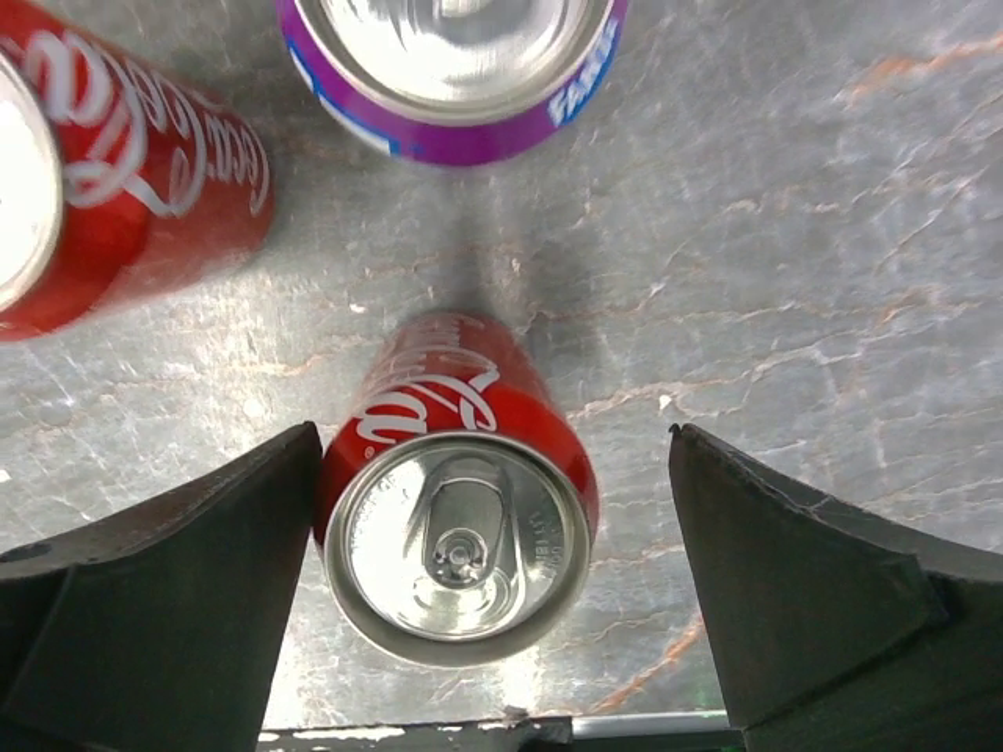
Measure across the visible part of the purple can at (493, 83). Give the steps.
Actual span: about 5.5 cm
Opposite edges: (306, 83), (601, 83)
Span in pixels = 601 - 306 = 295 px
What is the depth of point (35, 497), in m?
0.23
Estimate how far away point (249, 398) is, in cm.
22.7
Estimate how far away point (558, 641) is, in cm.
26.7
